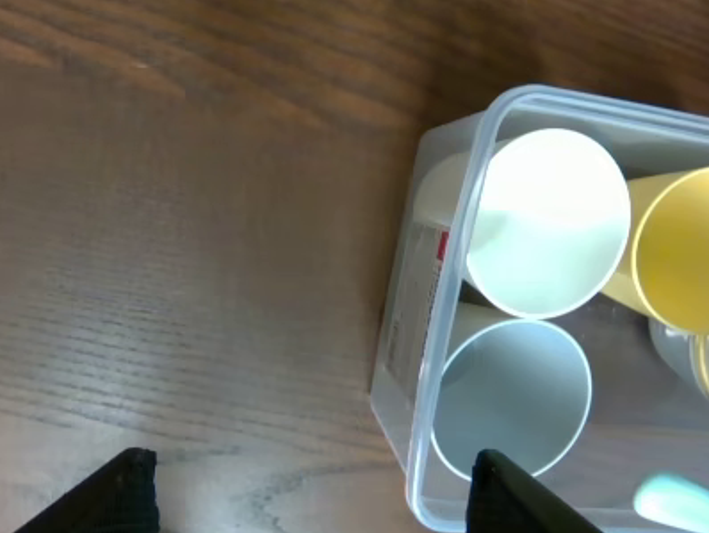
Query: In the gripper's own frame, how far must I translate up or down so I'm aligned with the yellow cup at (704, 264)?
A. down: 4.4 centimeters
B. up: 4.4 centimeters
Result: A
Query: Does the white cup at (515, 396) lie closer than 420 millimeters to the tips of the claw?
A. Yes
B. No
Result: A
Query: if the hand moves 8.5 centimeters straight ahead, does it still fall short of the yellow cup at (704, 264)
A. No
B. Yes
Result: B
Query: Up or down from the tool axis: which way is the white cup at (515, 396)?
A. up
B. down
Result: B
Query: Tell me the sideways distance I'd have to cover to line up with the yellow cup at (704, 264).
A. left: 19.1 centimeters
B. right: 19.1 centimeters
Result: B
